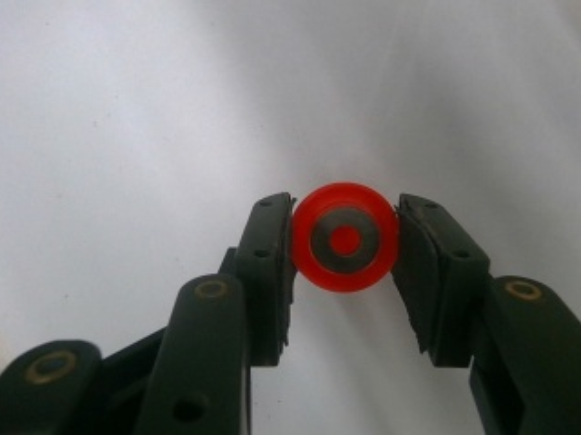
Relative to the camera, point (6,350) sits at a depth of 15.0 centimetres.
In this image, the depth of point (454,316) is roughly 7.2 centimetres.
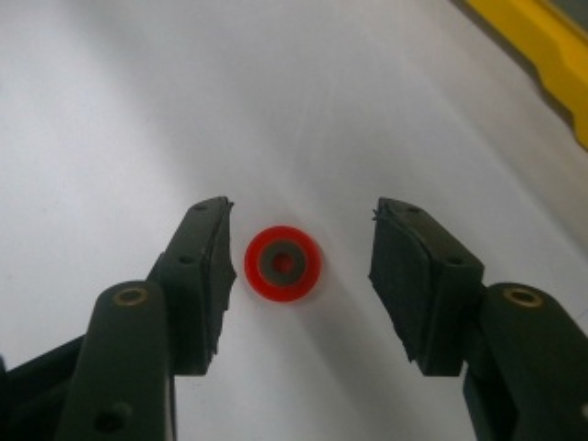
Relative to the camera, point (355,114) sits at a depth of 17.8 centimetres.
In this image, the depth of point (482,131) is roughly 17.6 centimetres.
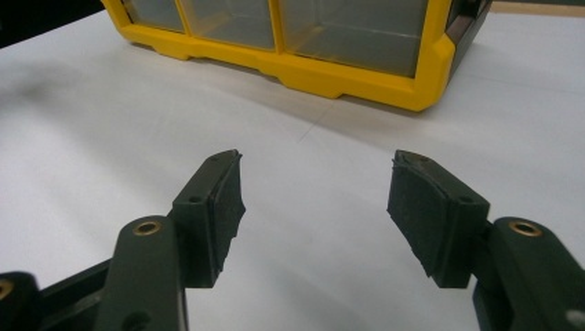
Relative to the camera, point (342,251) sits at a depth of 15.4 centimetres.
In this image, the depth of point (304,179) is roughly 19.1 centimetres.
